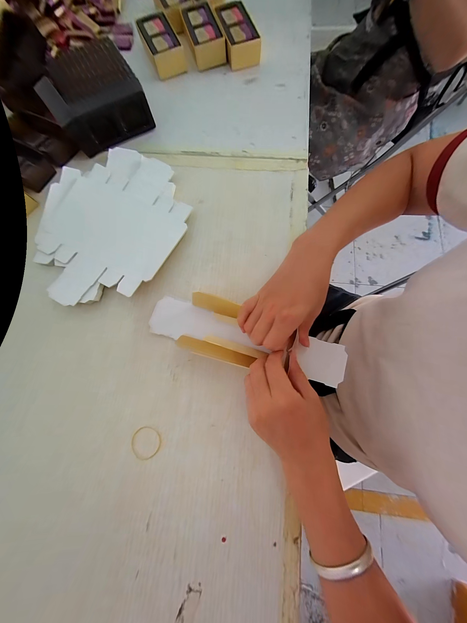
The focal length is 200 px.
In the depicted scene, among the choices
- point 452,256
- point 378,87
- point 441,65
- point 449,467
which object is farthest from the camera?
point 378,87

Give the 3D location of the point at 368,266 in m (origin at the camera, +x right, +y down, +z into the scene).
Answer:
(0.757, -0.253, 1.121)

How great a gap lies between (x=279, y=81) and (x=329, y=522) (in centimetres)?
62.6

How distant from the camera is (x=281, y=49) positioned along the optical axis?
357mm

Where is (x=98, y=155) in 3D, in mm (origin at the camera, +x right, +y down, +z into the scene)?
(-225, -260, 332)

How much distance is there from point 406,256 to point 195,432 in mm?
1336

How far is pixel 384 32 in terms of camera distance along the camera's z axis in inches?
19.64

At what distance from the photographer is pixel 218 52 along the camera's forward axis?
1.159 ft

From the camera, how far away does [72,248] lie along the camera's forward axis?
0.29m

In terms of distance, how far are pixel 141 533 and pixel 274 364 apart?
0.24 metres

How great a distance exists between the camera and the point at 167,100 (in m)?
0.40

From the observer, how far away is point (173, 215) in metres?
0.29

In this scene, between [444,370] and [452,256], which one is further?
[452,256]

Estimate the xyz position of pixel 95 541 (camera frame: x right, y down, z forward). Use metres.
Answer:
(-0.151, 0.252, 0.219)

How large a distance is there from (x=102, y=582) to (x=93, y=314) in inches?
11.46

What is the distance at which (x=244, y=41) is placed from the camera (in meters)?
0.34

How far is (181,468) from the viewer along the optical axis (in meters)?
0.23

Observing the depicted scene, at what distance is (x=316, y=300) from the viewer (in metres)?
0.20

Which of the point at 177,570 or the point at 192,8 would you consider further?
the point at 192,8

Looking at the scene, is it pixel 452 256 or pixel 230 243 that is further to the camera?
pixel 230 243

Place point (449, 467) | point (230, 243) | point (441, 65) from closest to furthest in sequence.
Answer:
point (449, 467)
point (230, 243)
point (441, 65)

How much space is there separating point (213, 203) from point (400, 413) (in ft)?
1.15

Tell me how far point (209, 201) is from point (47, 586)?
0.50 metres
